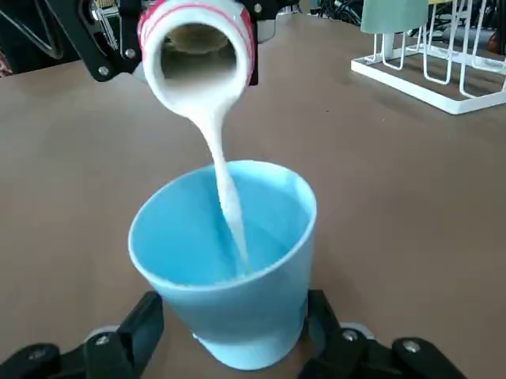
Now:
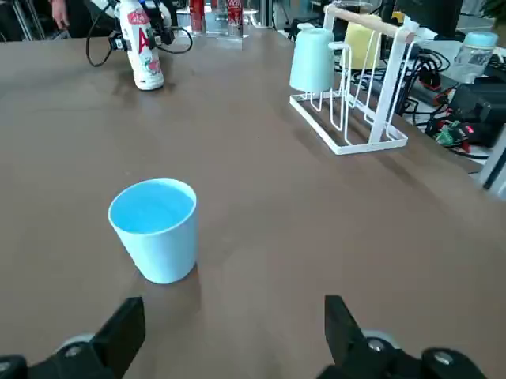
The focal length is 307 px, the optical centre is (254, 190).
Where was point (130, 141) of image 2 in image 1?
[158, 144]
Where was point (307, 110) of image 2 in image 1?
[383, 71]
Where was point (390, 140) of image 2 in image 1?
out of view
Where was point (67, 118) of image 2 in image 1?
[82, 132]
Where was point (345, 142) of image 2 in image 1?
[462, 95]
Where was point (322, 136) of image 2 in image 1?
[420, 95]
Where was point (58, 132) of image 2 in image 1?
[70, 147]
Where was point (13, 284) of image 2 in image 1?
out of view
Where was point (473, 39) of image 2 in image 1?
out of view
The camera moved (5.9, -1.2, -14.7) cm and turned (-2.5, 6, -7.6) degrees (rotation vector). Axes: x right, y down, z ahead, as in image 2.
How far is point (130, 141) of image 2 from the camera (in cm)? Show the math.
Match in image 1: (158, 144)
Lens distortion: small
With the camera's turn undone = (158, 144) rotated by (2.5, -6, 7.6) degrees = (129, 113)
Shift in y = 113 - 141 = -28 px
Pixels from centre = 113 - 190 = -77 px
Depth = (focal length × move down - pixels from centre × move ahead) / shift = (307 × (-1.2) - (-77) × (-14.7)) / (-28) = (-368.4 - 1131.9) / (-28) = -1500.3 / (-28) = 53.6 cm
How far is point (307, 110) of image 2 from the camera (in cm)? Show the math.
Match in image 1: (383, 71)
Lens distortion: small
With the camera's turn undone = (383, 71) rotated by (2.5, -6, 7.6) degrees = (363, 76)
Shift in x = 363 - 307 = 56 px
Pixels from centre = 363 - 254 = 109 px
Depth = (focal length × move right - pixels from centre × move ahead) / shift = (307 × 5.9 - 109 × (-14.7)) / 56 = (1811.3 - (-1602.3)) / 56 = 3413.6 / 56 = 61.0 cm
